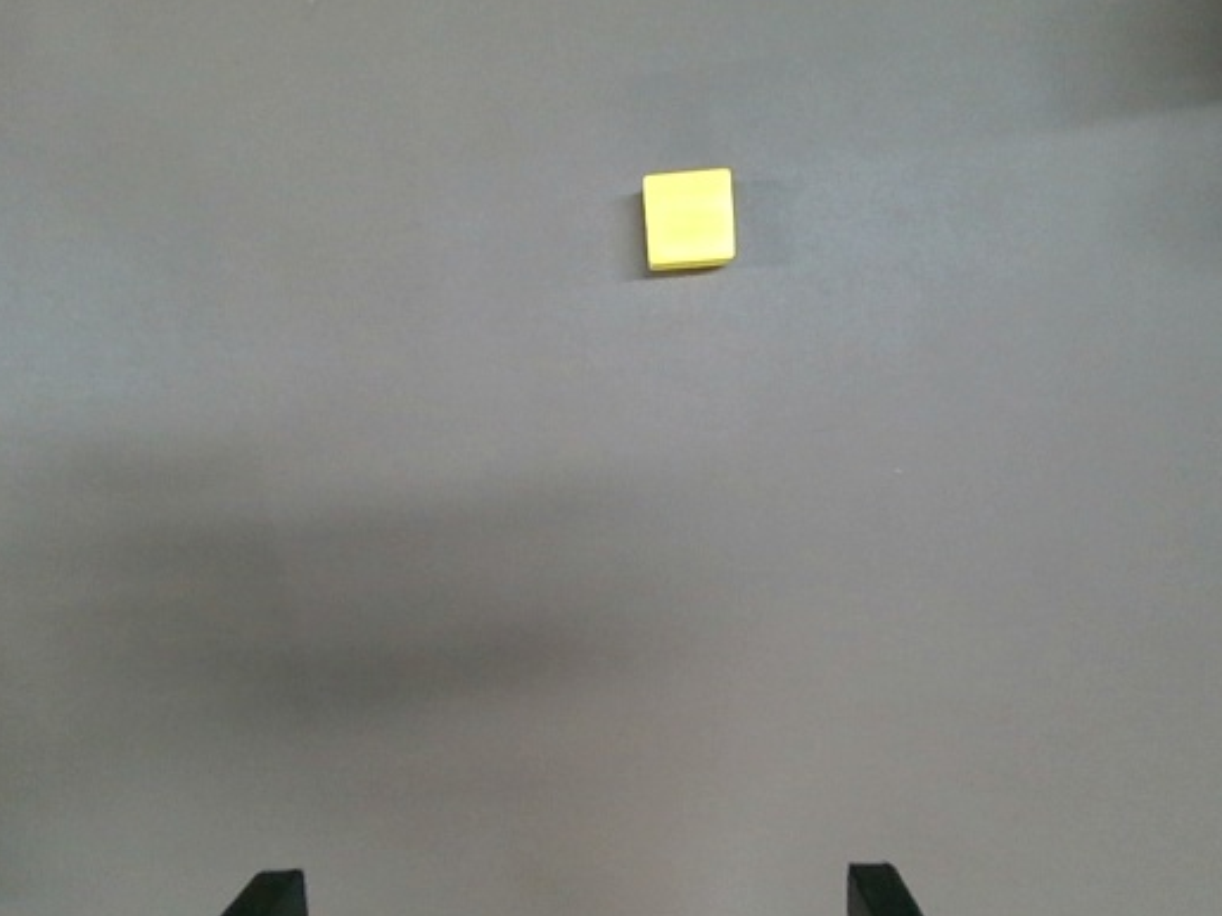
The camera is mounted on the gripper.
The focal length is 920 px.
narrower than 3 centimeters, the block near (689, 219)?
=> No
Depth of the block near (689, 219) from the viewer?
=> Approximately 51.1 centimeters
